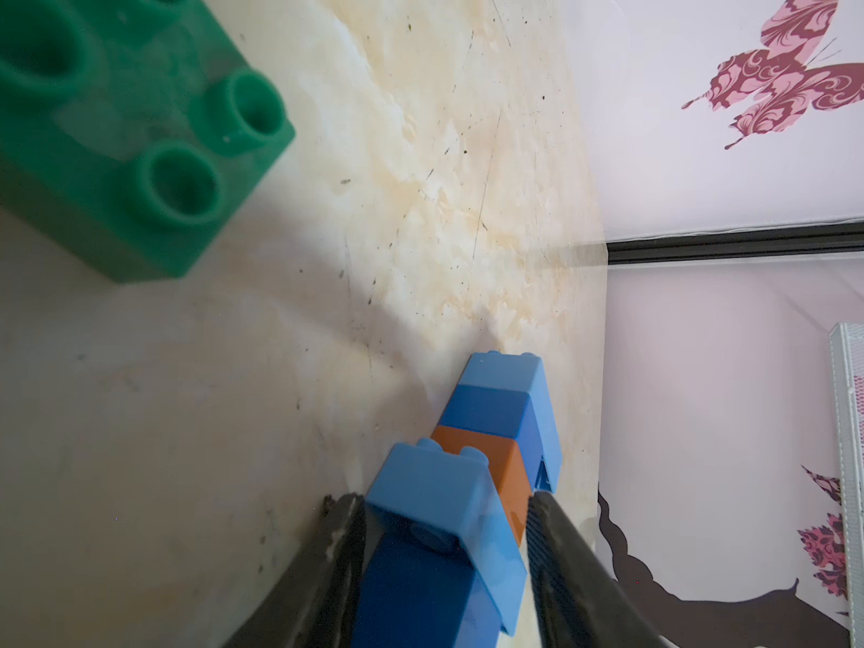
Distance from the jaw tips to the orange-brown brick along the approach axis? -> roughly 19 millimetres
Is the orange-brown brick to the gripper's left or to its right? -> right
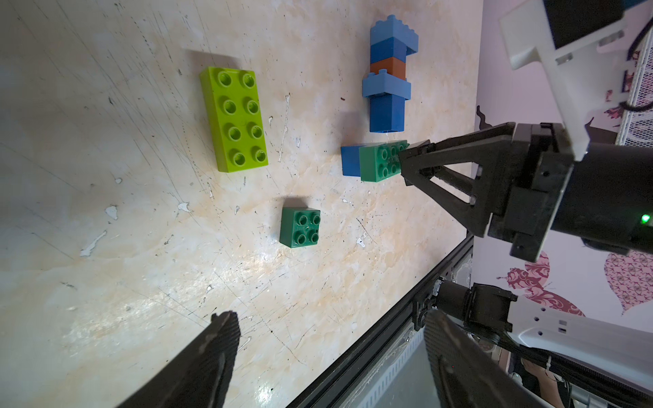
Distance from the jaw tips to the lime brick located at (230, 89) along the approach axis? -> roughly 102 millimetres
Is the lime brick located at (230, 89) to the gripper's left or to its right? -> left
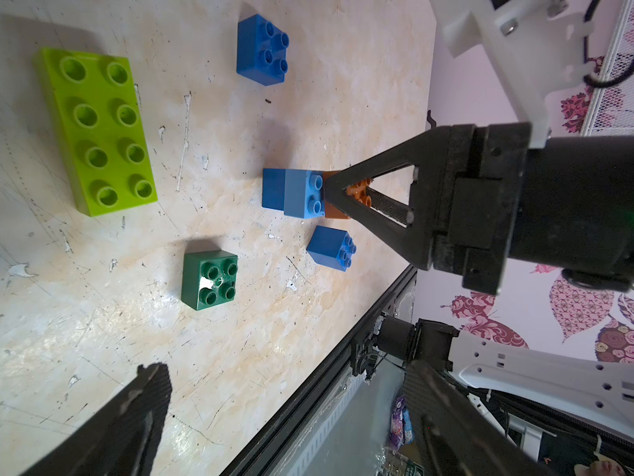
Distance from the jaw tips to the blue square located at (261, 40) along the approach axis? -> roughly 153 millimetres
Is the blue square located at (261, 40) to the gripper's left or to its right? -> left
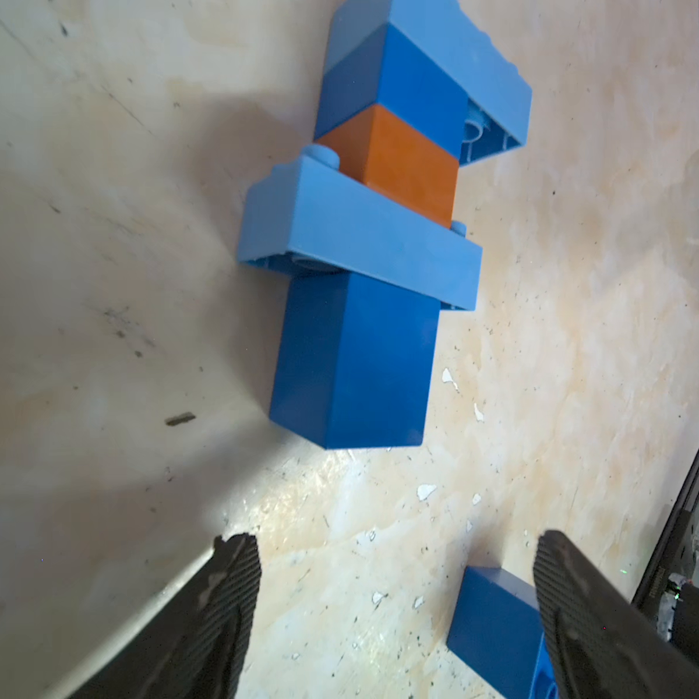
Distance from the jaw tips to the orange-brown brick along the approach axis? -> roughly 42 millimetres
